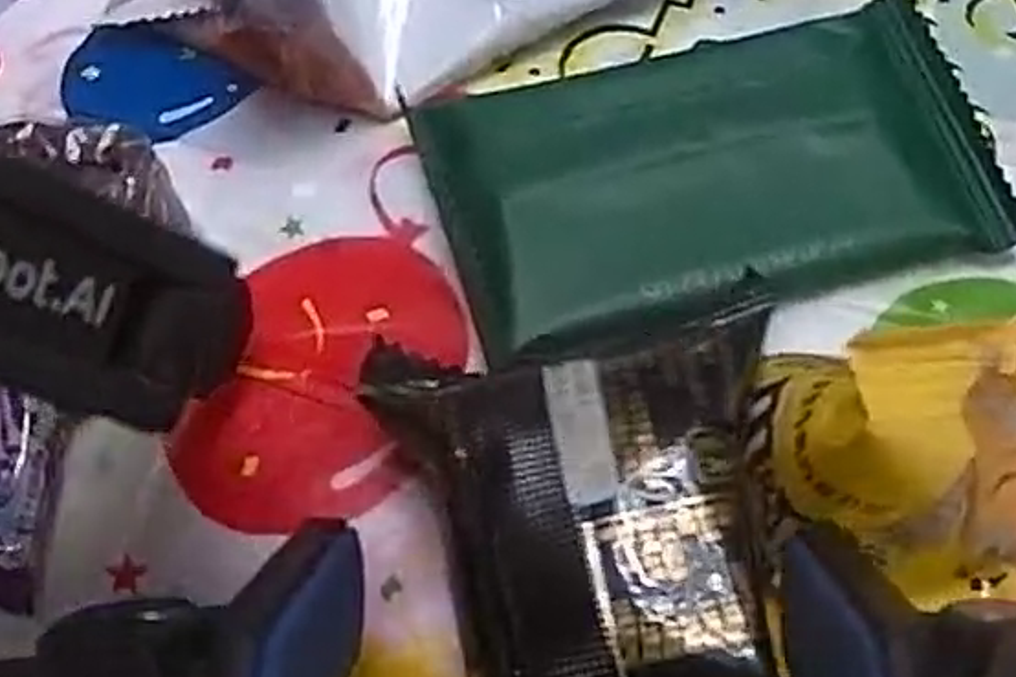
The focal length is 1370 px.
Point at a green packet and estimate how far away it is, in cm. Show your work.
Location: (817, 155)
Endpoints: (449, 243), (975, 115)
Apparent size = sqrt((975 - 449)^2 + (243 - 115)^2) = 541 px
Physical size ≈ 8.5 cm
Depth = focal length * physical size / apparent size = 1370 * 8.5 / 541 = 21.5 cm
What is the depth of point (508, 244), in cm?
20.1
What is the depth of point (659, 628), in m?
0.15
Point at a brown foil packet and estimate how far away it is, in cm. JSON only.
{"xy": [604, 520], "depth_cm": 15.4}
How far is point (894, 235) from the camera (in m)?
0.20
